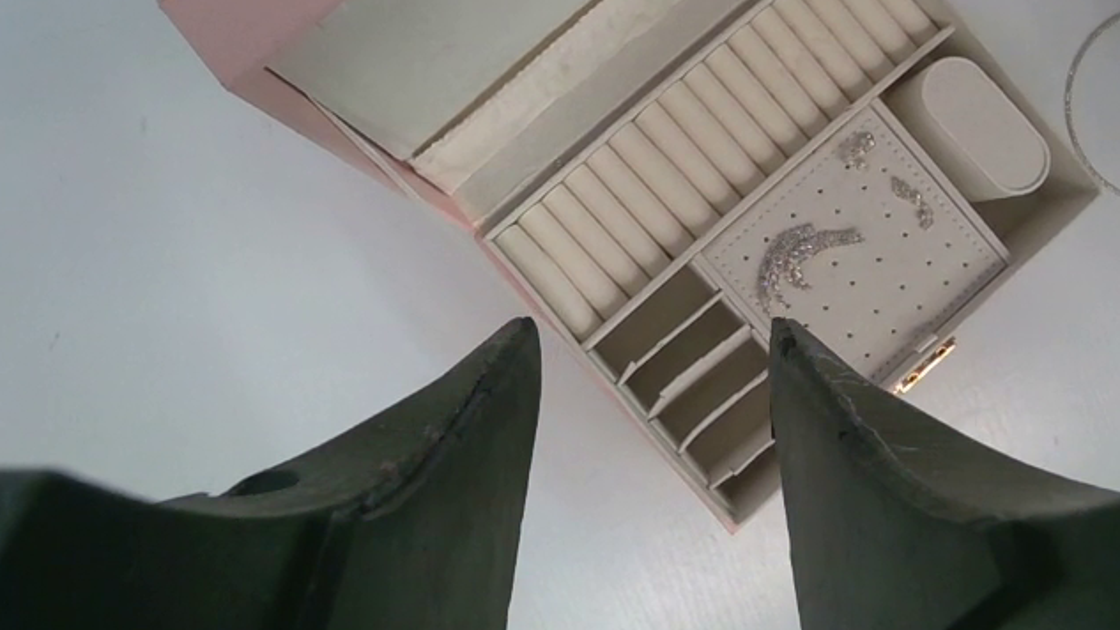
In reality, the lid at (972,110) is 3.1 centimetres wide.
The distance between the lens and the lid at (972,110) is 33.4 centimetres.
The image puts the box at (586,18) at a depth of 28.4 centimetres.
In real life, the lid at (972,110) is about 7.1 centimetres long.
